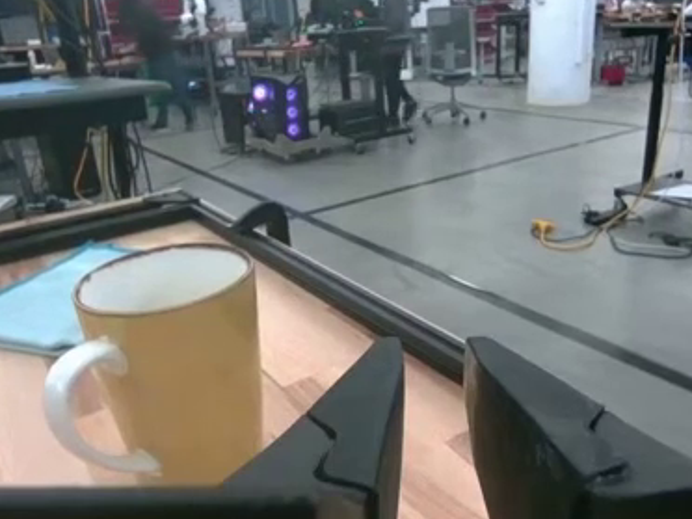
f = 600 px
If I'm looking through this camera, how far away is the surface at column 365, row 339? About 0.49 m
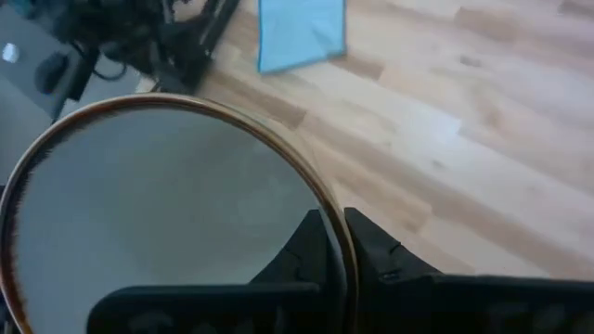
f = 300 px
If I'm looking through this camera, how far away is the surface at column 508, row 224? About 0.39 m
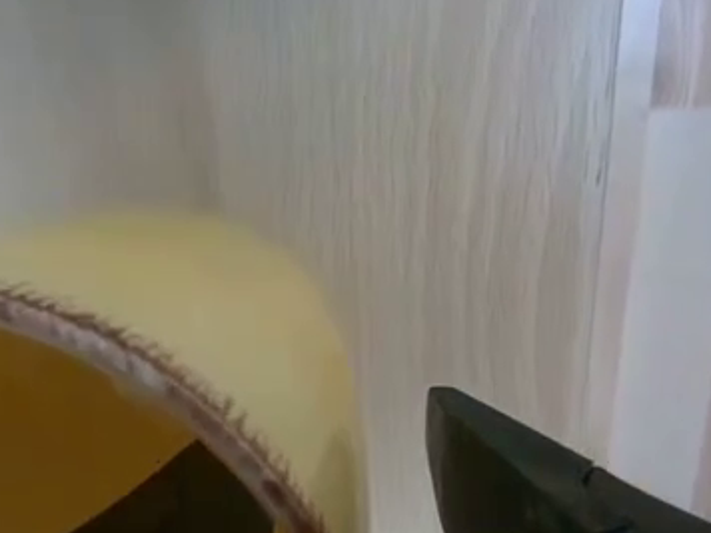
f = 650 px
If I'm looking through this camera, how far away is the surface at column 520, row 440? About 0.08 m
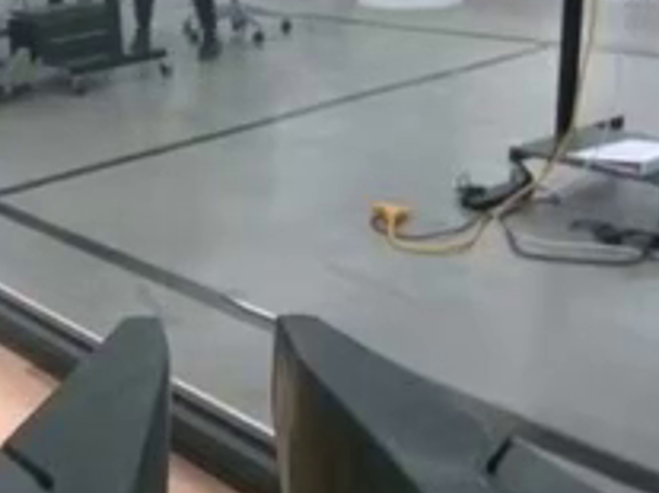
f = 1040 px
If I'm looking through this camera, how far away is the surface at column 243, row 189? About 3.41 m
